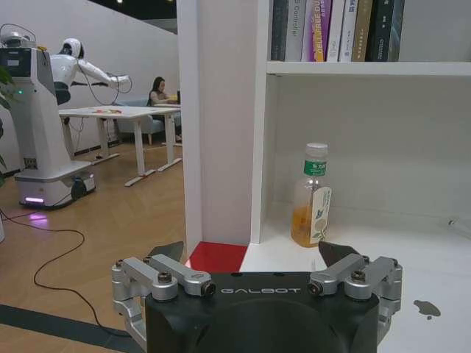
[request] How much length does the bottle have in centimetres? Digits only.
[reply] 20.4
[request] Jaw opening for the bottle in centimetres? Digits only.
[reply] 6.6
